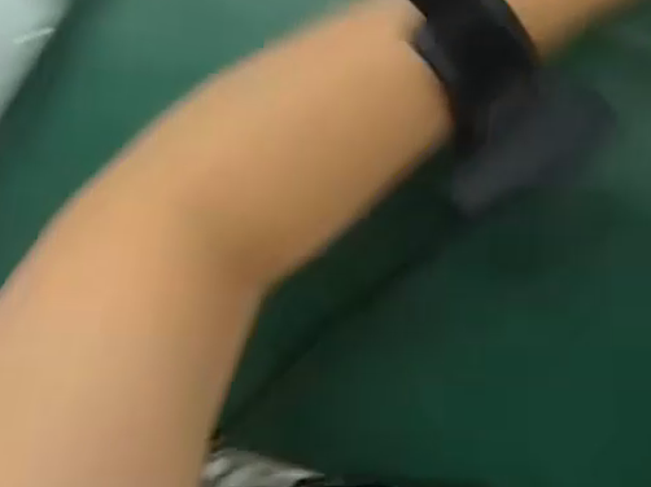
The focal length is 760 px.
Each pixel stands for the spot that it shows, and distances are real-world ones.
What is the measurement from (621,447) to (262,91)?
0.272 metres

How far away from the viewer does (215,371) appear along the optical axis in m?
0.259

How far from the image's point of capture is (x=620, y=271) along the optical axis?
403 mm

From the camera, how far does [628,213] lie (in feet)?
1.313

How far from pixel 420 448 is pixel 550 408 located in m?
0.078

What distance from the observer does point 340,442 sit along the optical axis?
46.3 cm

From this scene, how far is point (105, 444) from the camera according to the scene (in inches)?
9.27

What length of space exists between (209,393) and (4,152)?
184 mm

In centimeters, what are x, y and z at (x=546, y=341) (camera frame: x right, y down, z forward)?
(12.6, 5.5, 42.8)

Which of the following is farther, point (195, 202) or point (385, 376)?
point (385, 376)

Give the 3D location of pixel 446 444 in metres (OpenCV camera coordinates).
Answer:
(0.071, 0.113, 0.446)

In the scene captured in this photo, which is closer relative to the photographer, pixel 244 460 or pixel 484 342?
pixel 244 460

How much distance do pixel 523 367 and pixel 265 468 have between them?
0.491 ft

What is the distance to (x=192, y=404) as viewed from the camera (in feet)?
0.822

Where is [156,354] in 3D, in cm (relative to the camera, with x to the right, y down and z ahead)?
(-4.9, 3.2, 24.5)

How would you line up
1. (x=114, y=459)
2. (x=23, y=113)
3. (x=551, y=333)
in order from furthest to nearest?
(x=551, y=333) > (x=23, y=113) > (x=114, y=459)

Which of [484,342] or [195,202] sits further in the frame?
[484,342]

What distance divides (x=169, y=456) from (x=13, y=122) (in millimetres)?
201

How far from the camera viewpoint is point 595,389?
1.335ft

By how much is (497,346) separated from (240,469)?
6.07 inches

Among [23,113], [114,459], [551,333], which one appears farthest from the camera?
[551,333]

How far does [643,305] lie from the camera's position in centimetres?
39.2

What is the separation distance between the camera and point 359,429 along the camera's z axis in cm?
46.2
